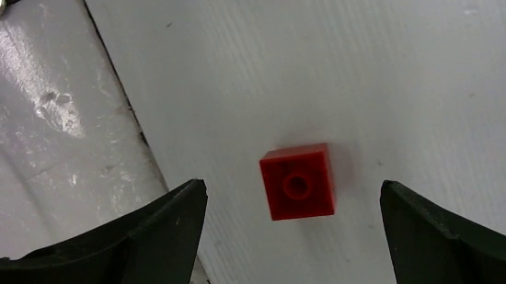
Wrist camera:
Operator: Put a dot at the midpoint of the white foam strip seen at (x=55, y=130) and the small red lego seen at (x=296, y=183): is the small red lego seen at (x=296, y=183) to the dot's right or left?
Robot: right
Operator: In a top-to-bottom list of what's in the photo, would the white foam strip seen at (x=55, y=130) be placed after the small red lego seen at (x=296, y=183)?
Robot: no
Operator: Which of left or right would make the claim 'the white foam strip seen at (x=55, y=130) isn't on the gripper's ___' a lie, judging by the camera view?
Robot: left
